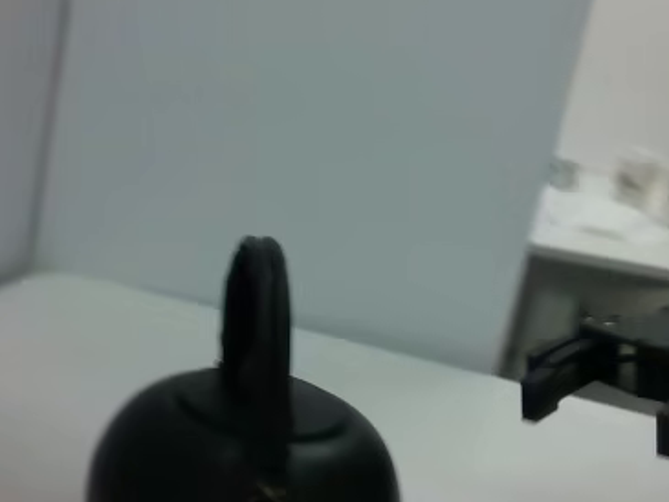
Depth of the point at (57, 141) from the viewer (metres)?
0.92
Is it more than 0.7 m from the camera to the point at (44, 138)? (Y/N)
Y
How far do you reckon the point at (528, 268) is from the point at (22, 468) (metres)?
1.48
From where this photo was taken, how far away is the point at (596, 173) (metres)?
2.73
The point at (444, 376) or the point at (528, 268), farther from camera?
point at (528, 268)
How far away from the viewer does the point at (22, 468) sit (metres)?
0.57
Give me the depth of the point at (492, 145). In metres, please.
0.87
